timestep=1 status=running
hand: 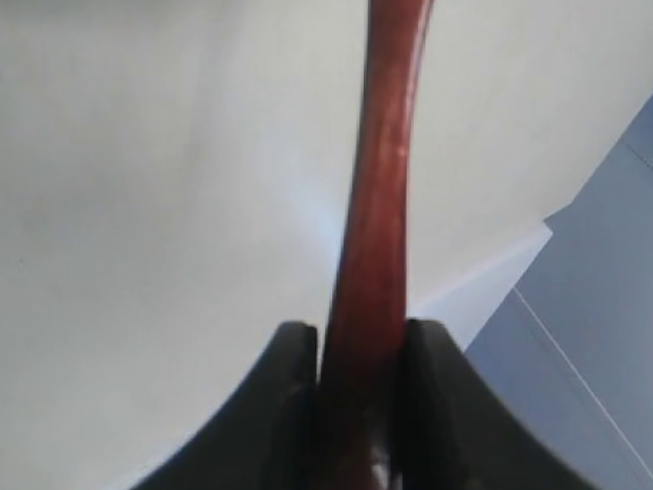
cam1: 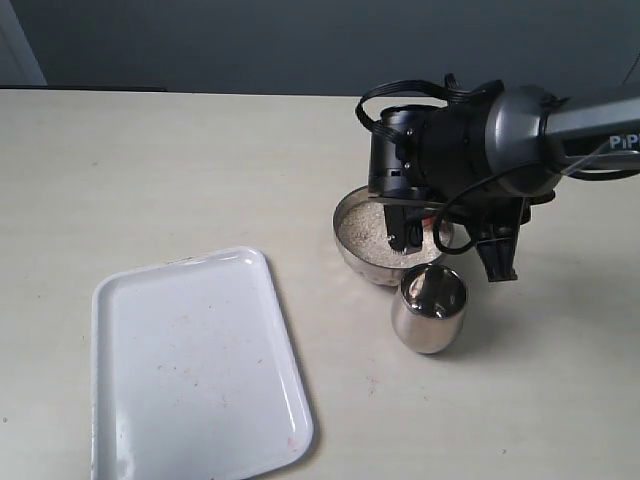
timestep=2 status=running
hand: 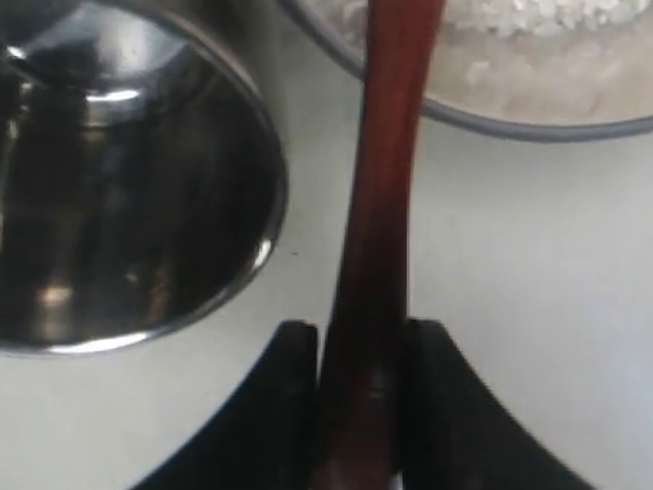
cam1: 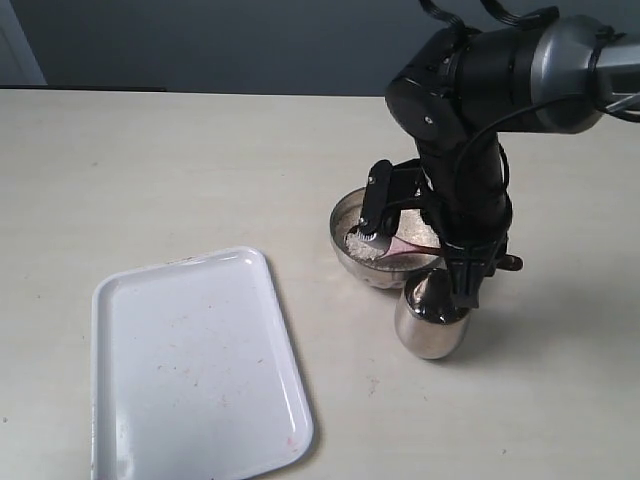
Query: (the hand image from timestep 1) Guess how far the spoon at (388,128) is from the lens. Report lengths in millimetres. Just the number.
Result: 101
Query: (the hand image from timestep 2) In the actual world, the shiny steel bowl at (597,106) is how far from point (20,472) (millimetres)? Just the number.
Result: 243
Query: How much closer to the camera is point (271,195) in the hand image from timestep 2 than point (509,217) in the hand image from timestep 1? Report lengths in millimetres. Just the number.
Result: 454
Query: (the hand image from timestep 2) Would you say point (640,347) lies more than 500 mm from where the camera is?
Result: no
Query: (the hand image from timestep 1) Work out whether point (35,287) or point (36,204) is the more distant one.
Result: point (35,287)
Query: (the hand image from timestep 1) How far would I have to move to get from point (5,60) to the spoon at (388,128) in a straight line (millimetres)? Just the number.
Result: 121
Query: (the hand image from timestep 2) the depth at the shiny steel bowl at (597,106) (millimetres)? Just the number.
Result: 118
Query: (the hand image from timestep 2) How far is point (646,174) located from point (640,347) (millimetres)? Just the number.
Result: 94
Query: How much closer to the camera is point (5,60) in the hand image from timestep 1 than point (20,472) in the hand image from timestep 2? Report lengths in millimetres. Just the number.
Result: 94
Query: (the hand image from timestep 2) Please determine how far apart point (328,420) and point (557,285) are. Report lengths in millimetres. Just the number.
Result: 162
